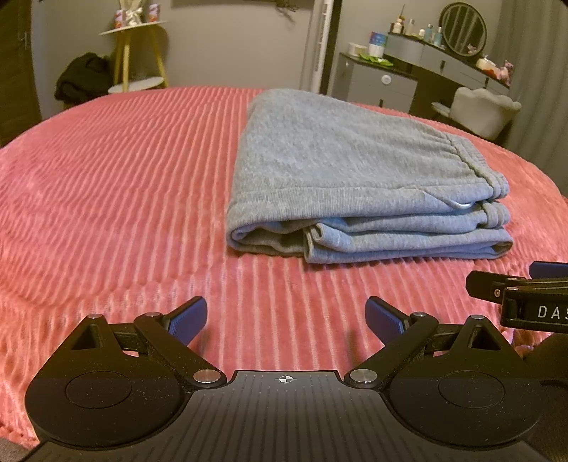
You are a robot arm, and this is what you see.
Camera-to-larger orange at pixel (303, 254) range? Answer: No larger orange in this image.
Give the depth of point (165, 48) relative to the camera. Answer: 136.1 cm.
Point to a pink ribbed bedspread. Answer: (107, 185)
